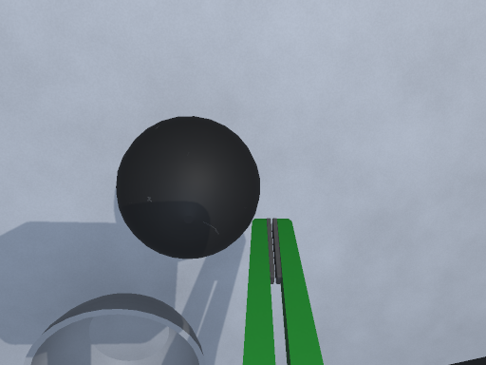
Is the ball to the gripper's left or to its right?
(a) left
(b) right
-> (a)
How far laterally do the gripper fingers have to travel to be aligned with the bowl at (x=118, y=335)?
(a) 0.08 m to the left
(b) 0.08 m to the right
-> (a)
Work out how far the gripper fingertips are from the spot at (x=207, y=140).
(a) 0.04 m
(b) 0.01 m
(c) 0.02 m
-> (a)
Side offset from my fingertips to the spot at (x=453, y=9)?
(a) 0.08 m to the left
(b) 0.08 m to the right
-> (b)
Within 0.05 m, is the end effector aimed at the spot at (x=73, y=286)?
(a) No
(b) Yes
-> (a)
